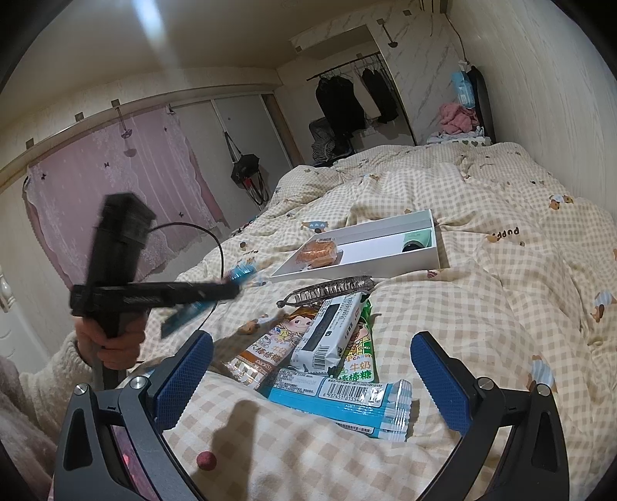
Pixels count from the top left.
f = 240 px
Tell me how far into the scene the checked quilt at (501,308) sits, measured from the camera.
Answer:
approximately 0.182 meters
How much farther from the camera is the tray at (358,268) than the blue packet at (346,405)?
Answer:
approximately 0.187 meters
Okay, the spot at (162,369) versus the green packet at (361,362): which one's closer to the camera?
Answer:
the spot at (162,369)
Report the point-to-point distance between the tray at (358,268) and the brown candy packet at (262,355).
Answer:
approximately 0.175 meters
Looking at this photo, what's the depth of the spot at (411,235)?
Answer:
approximately 0.386 meters
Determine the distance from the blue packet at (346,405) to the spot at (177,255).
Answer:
approximately 1.769 meters
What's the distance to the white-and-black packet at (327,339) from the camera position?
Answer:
approximately 0.196 meters
